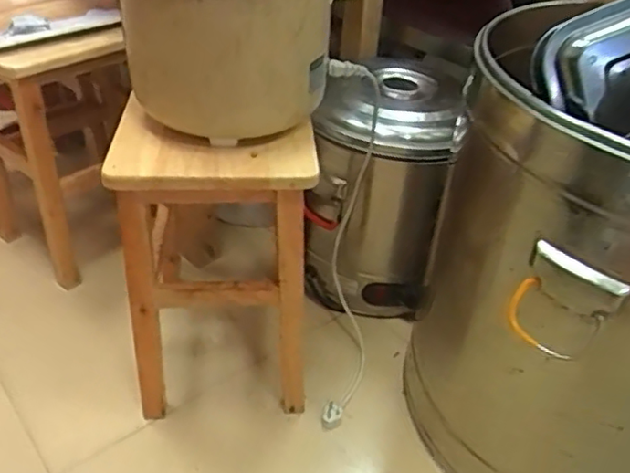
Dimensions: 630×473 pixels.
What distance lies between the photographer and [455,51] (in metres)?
1.206

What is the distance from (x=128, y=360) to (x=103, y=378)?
1.93 inches

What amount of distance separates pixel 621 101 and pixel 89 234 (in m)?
1.145

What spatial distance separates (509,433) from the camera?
31.08 inches

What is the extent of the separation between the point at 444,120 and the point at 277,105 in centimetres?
38.1

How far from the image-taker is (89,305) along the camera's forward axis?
118.4cm

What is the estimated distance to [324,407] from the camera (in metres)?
0.997

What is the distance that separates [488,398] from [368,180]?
396 millimetres

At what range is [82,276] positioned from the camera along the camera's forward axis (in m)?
1.251

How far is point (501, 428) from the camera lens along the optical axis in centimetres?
79.6

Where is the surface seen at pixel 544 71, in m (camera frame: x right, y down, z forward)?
(0.213, -0.153, 0.563)

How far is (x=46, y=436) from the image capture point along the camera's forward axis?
3.088 feet

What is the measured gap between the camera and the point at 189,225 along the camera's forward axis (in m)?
1.216

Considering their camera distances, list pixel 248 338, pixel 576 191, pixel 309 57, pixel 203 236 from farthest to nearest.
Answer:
1. pixel 203 236
2. pixel 248 338
3. pixel 309 57
4. pixel 576 191

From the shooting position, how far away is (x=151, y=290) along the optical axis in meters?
0.811

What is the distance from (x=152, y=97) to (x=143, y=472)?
54.3 centimetres

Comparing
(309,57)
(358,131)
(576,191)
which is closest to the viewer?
(576,191)

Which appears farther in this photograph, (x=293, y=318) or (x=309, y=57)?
(x=293, y=318)

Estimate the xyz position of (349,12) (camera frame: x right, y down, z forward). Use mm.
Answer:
(73, -480, 1300)

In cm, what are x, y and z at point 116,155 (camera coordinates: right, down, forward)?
(-23.9, -9.7, 73.1)

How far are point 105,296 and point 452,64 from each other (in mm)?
834

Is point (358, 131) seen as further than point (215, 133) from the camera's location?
Yes

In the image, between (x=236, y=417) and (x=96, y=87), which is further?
(x=96, y=87)
